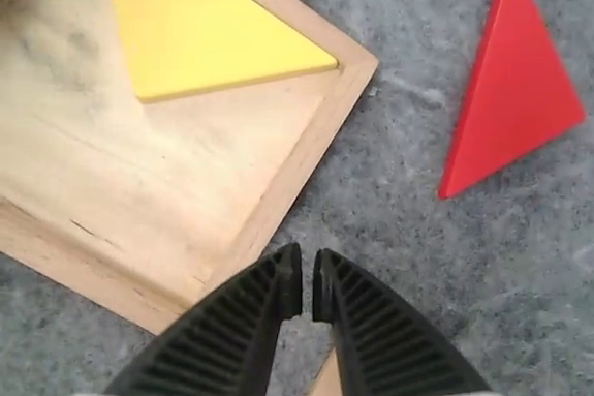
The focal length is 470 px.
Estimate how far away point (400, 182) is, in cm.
18.1
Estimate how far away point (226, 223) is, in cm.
16.5
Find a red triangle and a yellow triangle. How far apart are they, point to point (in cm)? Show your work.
Red triangle: at (511, 93), depth ≈ 18.2 cm
Yellow triangle: at (196, 26), depth ≈ 16.1 cm
Offset in the image plane ≈ 11.8 cm
Depth offset = 18.2 - 16.1 = 2.1 cm
Straight-line distance = √(offset in the image plane² + depth offset²) = √(11.8² + 2.1²) = 12.0 cm
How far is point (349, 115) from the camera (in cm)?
17.7
